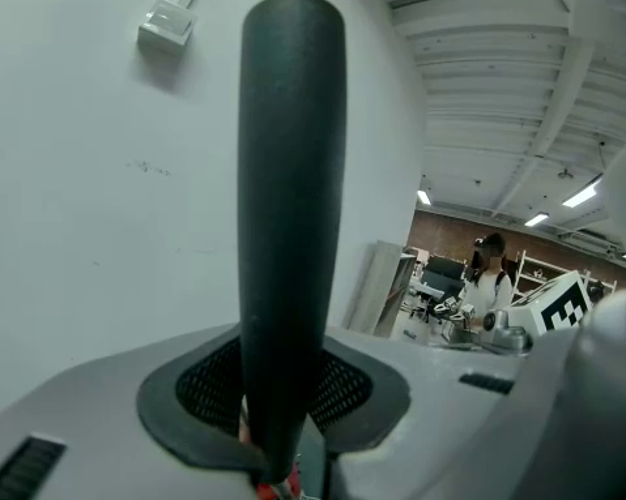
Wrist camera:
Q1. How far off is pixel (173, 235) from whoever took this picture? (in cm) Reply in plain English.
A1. The depth is 32.6 cm.

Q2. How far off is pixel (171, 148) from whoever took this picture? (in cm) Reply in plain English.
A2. The depth is 27.5 cm.

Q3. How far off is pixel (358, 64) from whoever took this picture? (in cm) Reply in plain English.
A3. The depth is 65.8 cm.

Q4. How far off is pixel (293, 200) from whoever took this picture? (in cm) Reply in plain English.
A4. The depth is 4.9 cm.

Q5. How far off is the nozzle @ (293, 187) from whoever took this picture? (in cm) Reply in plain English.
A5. The depth is 4.8 cm.

